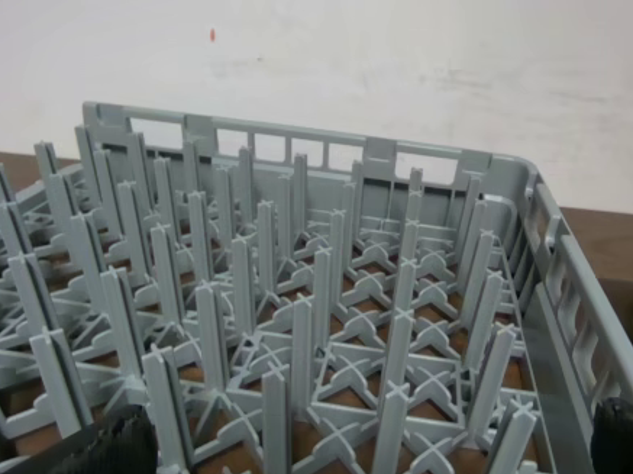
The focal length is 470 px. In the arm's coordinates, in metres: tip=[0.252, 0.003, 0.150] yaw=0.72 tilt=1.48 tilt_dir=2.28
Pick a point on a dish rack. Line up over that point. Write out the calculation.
Dish rack: at (342, 309)
Where the gripper would land: below the image
Gap right in the image: about -0.001 m
Gap up in the image: about 0.234 m
Image right, in the arm's axes = (cos(yaw), sin(yaw)) = (cos(0.72), sin(0.72)) = (0.752, 0.659)
Image up, in the arm's axes = (-sin(yaw), cos(yaw)) = (-0.659, 0.752)
Move = gap right * image right + gap up * image up = -0.001 * (0.752, 0.659) + 0.234 * (-0.659, 0.752) = (-0.155, 0.175) m
Goal = tip + move = (0.252, 0.003) + (-0.155, 0.175) = (0.097, 0.178) m
Distance to move = sqrt((-0.155)^2 + 0.175^2) = 0.234 m
Lined up to begin with (within 0.02 m)? 0.234 >= 0.02, so no
